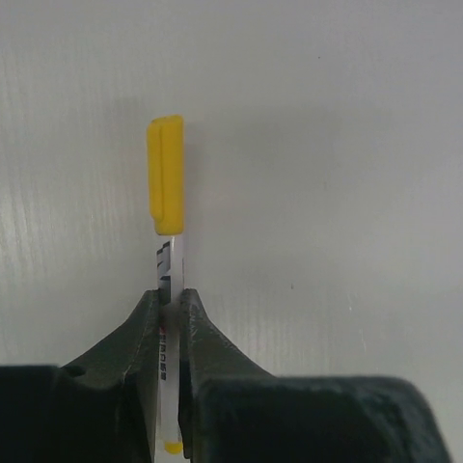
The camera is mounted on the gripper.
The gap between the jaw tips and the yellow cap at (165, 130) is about 2.5 inches.
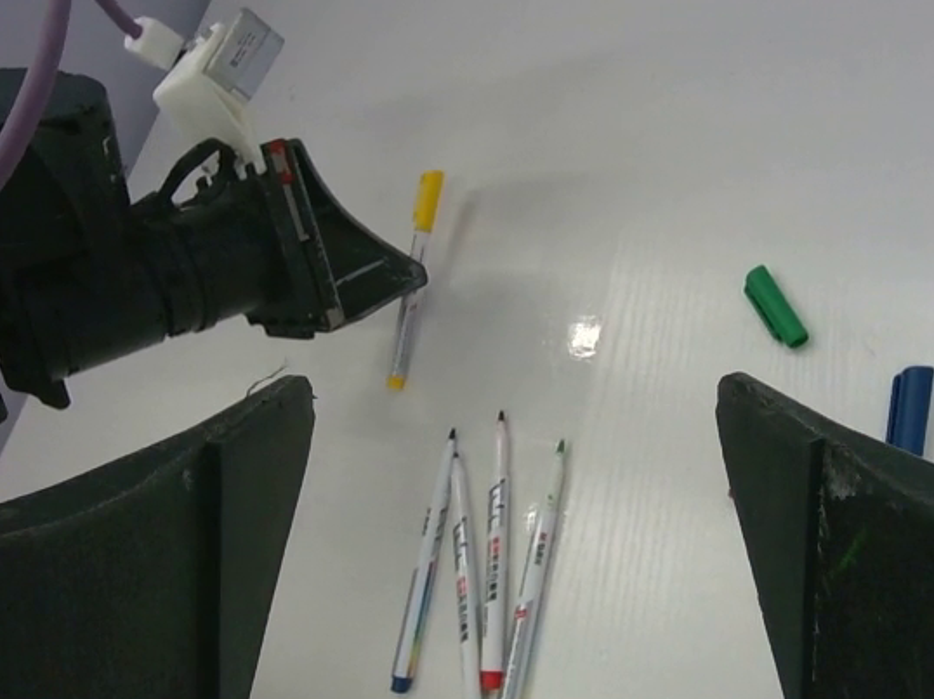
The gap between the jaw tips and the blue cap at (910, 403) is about 7.9 inches.
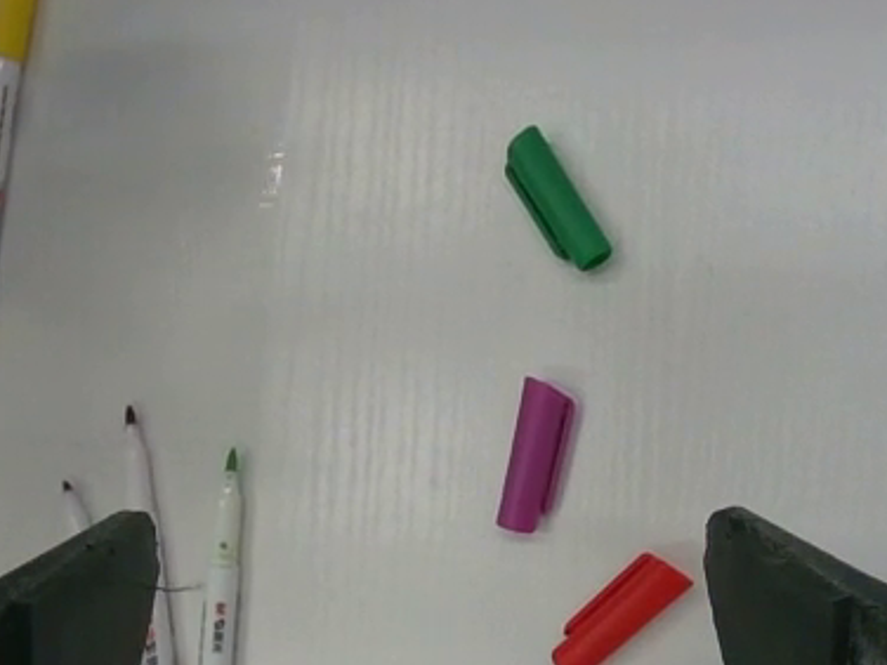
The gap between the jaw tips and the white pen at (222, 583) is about 5.8 inches.
